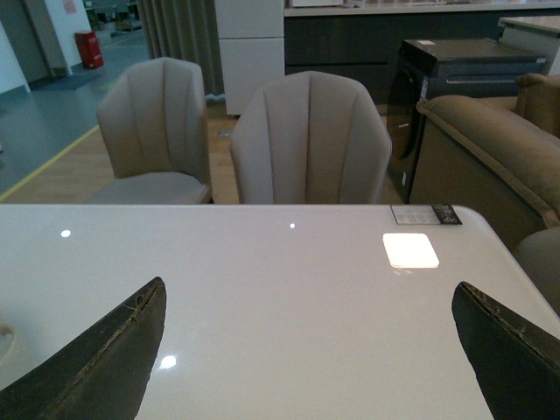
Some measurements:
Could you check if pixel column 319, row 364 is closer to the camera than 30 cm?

Nope.

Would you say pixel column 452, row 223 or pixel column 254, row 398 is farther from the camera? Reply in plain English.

Measured from the camera, the farther of pixel column 452, row 223 and pixel column 254, row 398 is pixel column 452, row 223.

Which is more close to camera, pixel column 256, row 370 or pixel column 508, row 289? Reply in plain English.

Looking at pixel column 256, row 370 and pixel column 508, row 289, what sits nearer the lens is pixel column 256, row 370.

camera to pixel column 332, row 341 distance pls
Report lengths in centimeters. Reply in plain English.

Measured from the camera, pixel column 332, row 341 is 51.4 cm away.

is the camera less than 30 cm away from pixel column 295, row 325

Nope.

